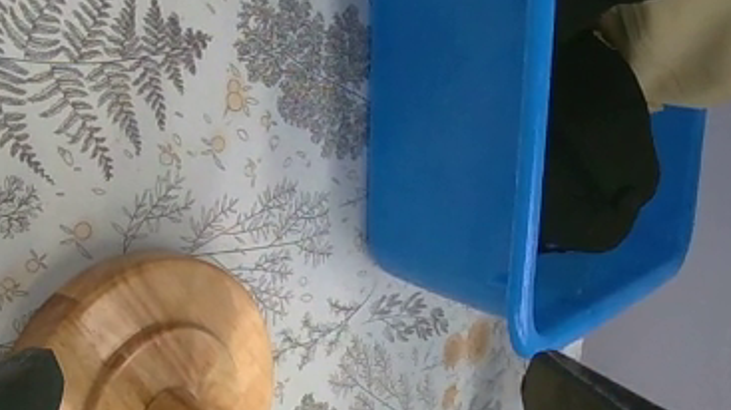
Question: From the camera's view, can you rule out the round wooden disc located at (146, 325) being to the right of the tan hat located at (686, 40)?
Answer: yes

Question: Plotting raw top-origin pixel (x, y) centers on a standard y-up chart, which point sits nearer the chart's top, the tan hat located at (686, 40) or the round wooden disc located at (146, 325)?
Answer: the round wooden disc

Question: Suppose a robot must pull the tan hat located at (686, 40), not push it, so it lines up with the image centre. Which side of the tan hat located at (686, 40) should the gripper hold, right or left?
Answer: left

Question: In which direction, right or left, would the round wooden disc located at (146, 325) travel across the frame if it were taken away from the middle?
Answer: left

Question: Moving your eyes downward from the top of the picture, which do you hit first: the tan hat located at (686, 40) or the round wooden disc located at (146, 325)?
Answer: the tan hat

